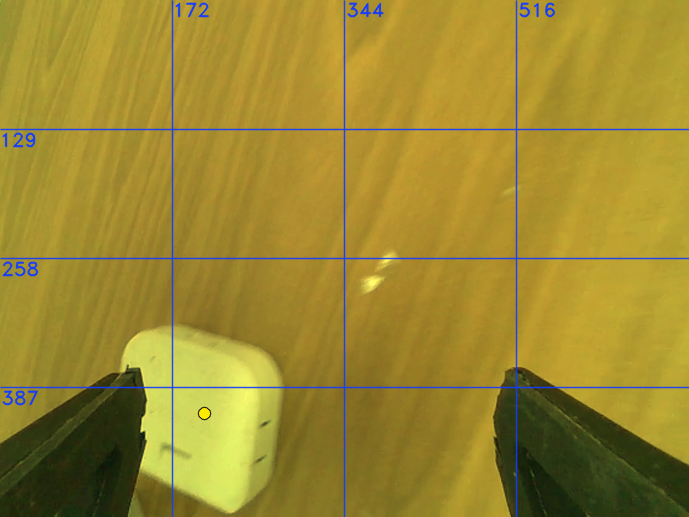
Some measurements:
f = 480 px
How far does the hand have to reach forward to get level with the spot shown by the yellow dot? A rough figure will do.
Approx. 51 mm.

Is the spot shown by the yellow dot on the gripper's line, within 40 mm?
no

